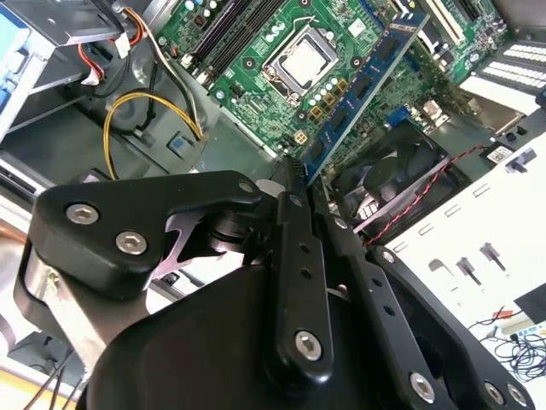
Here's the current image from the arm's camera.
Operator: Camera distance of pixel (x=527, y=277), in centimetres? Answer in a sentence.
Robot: Pixel (x=527, y=277) sits 48.8 cm from the camera.
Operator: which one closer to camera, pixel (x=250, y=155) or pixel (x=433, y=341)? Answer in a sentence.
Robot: Looking at pixel (x=250, y=155) and pixel (x=433, y=341), the camera sits closer to pixel (x=433, y=341).
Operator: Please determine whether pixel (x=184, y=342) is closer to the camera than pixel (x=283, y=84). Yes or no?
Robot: Yes
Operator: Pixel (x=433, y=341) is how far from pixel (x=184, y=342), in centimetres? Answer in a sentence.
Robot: The direct distance between pixel (x=184, y=342) and pixel (x=433, y=341) works out to 7.1 cm.
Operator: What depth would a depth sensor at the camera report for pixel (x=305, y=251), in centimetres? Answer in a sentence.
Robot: Looking through the camera, pixel (x=305, y=251) is about 9.7 cm away.
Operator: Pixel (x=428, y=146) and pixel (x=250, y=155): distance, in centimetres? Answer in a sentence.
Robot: The distance of pixel (x=428, y=146) from pixel (x=250, y=155) is about 16.9 cm.
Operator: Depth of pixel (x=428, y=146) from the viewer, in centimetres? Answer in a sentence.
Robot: Pixel (x=428, y=146) sits 26.2 cm from the camera.
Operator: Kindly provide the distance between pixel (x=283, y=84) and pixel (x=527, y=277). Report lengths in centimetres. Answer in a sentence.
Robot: The estimated distance from pixel (x=527, y=277) to pixel (x=283, y=84) is 45.2 cm.
